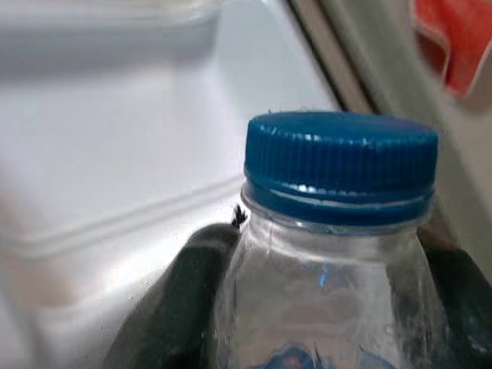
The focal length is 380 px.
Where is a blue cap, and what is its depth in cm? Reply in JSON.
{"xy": [339, 168], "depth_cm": 5.7}
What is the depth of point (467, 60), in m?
0.845
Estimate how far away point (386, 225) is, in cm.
6.2
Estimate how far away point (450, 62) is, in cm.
87.3
